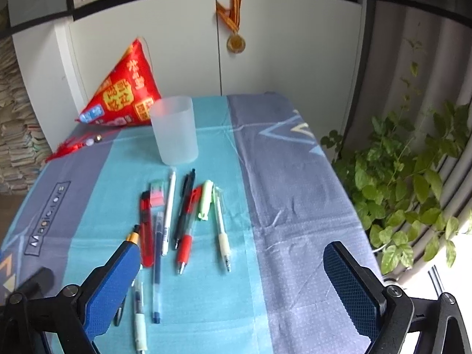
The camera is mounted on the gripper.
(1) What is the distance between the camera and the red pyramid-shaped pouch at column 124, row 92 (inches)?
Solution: 15.8 inches
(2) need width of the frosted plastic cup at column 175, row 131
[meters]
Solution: 0.066 meters
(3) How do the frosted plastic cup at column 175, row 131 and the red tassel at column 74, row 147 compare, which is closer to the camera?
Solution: the frosted plastic cup
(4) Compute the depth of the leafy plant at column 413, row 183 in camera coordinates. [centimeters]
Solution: 44.9 centimeters
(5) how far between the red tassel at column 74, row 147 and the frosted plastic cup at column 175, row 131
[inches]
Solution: 11.2 inches
